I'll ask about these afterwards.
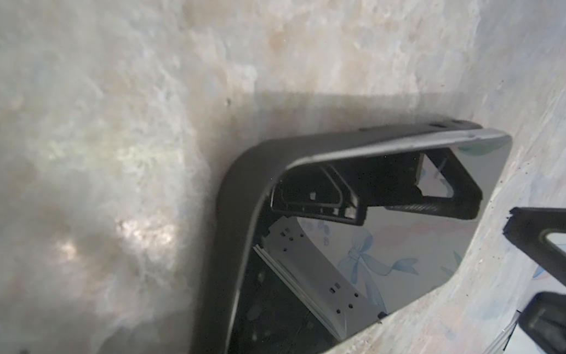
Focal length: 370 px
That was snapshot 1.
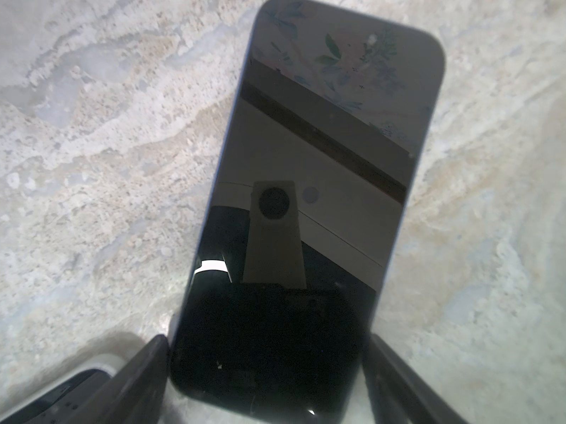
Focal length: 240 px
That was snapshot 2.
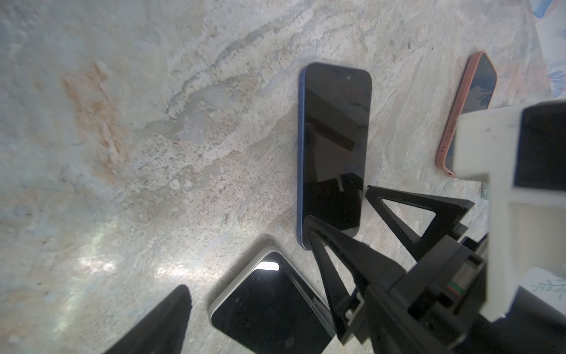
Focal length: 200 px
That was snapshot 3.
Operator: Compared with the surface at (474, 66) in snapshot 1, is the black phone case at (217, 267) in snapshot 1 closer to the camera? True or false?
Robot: True.
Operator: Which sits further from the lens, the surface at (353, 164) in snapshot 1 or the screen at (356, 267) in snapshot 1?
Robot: The screen at (356, 267) in snapshot 1.
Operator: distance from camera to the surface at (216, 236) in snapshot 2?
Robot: 0.088 m.
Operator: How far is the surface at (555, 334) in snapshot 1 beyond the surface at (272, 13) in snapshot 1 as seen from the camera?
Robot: 0.063 m.
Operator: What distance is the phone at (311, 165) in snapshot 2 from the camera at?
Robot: 0.089 m.
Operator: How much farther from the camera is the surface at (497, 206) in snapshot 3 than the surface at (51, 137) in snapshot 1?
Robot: 0.032 m.
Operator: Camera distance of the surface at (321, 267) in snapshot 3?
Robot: 0.151 m.
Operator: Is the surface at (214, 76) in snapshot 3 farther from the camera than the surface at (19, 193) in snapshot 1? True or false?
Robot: True.
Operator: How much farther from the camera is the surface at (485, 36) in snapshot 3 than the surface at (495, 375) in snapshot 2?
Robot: 0.172 m.
